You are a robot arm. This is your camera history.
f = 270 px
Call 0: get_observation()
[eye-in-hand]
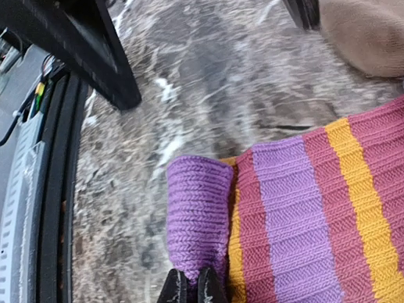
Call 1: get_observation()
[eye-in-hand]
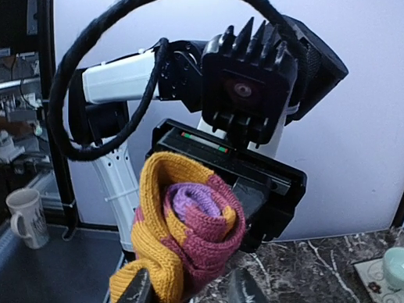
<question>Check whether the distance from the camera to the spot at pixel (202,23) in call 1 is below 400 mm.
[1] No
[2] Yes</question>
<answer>1</answer>
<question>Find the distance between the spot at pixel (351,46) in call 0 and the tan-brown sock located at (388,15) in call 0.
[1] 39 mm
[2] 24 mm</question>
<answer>2</answer>
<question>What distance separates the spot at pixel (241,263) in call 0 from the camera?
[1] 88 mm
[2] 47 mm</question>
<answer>1</answer>
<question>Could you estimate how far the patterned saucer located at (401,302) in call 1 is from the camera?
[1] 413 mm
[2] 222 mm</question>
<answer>1</answer>
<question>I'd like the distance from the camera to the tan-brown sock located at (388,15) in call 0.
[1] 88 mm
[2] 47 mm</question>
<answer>1</answer>
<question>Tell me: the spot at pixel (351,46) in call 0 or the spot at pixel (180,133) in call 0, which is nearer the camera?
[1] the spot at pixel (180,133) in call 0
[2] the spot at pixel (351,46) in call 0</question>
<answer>2</answer>
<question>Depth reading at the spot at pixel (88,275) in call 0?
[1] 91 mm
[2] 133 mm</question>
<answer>2</answer>
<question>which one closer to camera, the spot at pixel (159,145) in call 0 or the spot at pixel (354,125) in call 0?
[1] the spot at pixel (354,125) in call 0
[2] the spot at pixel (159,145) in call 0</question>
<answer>1</answer>
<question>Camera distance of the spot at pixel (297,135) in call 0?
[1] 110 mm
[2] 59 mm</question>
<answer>1</answer>
